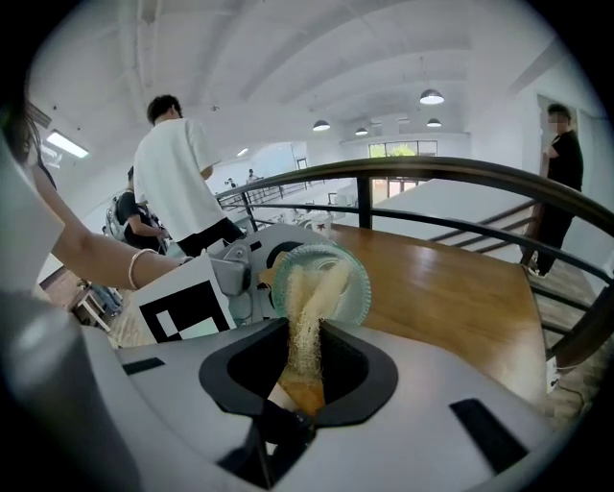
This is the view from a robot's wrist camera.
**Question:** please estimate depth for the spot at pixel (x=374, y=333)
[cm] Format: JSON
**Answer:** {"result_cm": 7.3}

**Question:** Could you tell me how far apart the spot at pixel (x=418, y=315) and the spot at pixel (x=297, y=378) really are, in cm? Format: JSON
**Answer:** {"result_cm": 29.3}

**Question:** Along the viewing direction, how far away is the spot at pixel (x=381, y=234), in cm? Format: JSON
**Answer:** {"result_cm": 54.0}

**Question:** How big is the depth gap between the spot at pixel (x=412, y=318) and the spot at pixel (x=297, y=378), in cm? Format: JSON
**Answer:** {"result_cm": 15.6}

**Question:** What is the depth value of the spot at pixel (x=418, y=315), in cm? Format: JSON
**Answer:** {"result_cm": 23.7}

